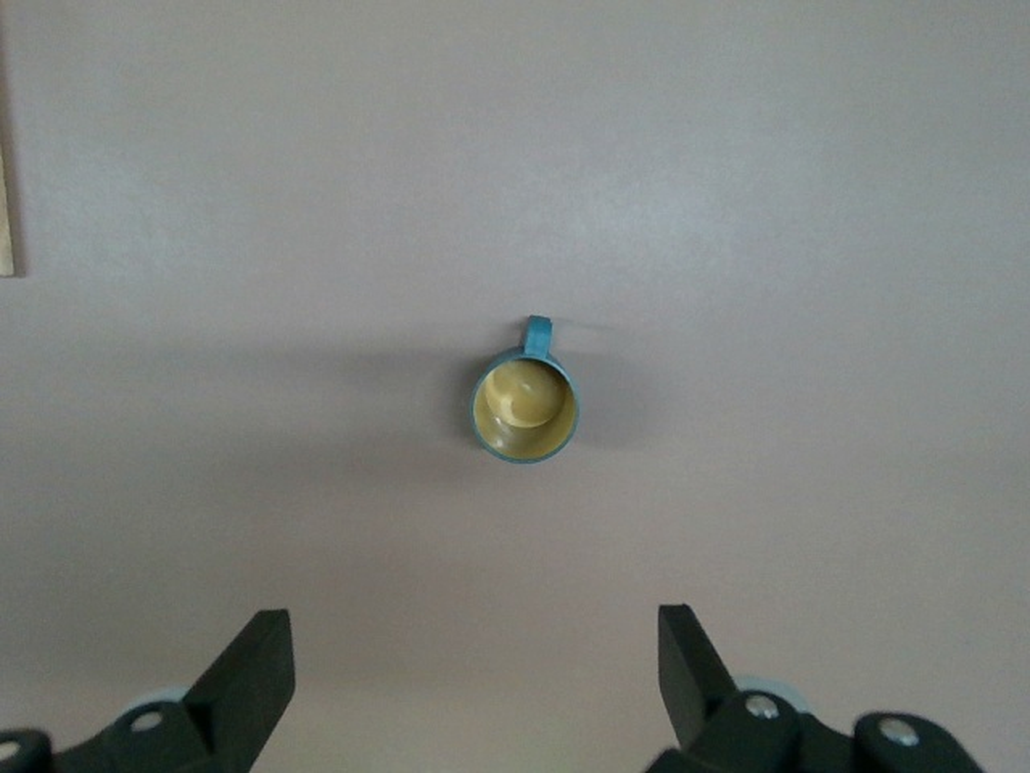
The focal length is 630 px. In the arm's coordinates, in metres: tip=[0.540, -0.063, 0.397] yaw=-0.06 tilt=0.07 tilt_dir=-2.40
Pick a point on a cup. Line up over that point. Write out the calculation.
Cup: pixel (523, 409)
Going straight down, the gripper lands at: (522, 385)
Error right in the image: about 0.001 m
Error up in the image: about -0.022 m
Image right, in the arm's axes = (cos(yaw), sin(yaw)) = (cos(-0.06), sin(-0.06)) = (0.998, -0.060)
Image up, in the arm's axes = (-sin(yaw), cos(yaw)) = (0.060, 0.998)
Move = error right * image right + error up * image up = 0.001 * (0.998, -0.060) + (-0.022) * (0.060, 0.998) = (0.000, -0.022) m
New position = tip + move = (0.540, -0.063) + (0.000, -0.022) = (0.540, -0.085) m
Distance to move = sqrt(0.000^2 + (-0.022)^2) = 0.022 m
Lined up already (within 0.02 m)? 0.022 >= 0.02, so no
